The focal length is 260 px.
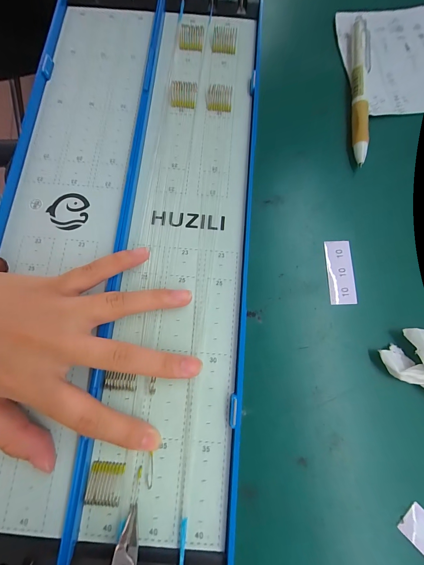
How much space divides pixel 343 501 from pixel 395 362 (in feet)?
0.287

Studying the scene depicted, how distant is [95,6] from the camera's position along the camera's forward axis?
0.771 ft

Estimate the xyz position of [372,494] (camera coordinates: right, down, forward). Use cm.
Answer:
(9.5, 12.5, 15.6)

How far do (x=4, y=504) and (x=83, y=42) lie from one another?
34.5 centimetres

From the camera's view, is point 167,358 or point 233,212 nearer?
point 167,358

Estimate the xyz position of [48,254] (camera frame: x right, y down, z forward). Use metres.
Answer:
(-0.114, -0.020, 0.185)

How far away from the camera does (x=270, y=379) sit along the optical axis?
0.172 m

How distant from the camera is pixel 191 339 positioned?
0.567ft

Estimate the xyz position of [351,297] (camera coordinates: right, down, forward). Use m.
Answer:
(0.096, 0.011, 0.183)

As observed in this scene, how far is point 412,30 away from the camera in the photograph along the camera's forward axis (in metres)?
0.236

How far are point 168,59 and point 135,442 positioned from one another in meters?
0.289

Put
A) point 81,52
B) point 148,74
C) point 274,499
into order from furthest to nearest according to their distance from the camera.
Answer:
point 81,52, point 148,74, point 274,499

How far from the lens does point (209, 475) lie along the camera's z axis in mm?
155

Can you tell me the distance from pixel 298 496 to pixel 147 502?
87 millimetres

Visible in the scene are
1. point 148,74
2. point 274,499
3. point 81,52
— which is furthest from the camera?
point 81,52

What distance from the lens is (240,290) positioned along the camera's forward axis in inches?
7.12

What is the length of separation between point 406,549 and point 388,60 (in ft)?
1.156

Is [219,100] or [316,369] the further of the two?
[219,100]

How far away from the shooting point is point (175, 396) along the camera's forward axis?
0.165 meters

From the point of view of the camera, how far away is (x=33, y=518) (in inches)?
5.86

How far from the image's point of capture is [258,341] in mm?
177

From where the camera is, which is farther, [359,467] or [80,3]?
[80,3]

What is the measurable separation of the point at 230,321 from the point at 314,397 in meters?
0.071
